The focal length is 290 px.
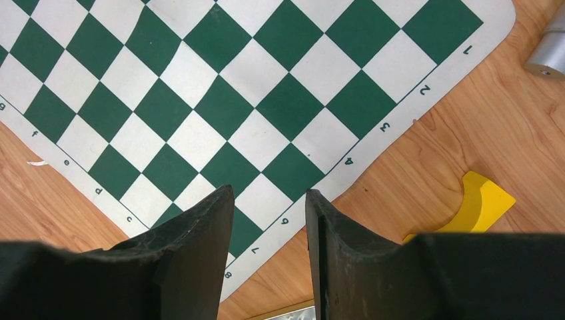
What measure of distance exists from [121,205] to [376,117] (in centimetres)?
23.0

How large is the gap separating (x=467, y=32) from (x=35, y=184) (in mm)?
378

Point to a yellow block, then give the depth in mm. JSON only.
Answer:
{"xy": [476, 201], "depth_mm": 198}

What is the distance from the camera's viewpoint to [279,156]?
0.744 ft

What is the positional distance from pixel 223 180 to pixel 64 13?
0.18 m

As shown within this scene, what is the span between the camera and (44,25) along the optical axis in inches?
9.04

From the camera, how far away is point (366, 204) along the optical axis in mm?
228

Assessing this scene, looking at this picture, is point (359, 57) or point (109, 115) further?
point (109, 115)

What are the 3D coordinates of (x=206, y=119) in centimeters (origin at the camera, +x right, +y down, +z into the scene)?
(-5.8, -3.1, 22.8)

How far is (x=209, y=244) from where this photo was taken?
0.10m

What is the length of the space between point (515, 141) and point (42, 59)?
37.5 cm

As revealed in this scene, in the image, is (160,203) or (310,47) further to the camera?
(160,203)

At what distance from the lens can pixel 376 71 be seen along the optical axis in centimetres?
20.5

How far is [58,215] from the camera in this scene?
0.876 feet

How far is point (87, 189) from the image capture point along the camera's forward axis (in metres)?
0.26

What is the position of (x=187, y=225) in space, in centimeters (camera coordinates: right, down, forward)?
(-3.0, 2.1, 9.2)

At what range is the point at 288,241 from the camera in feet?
0.80
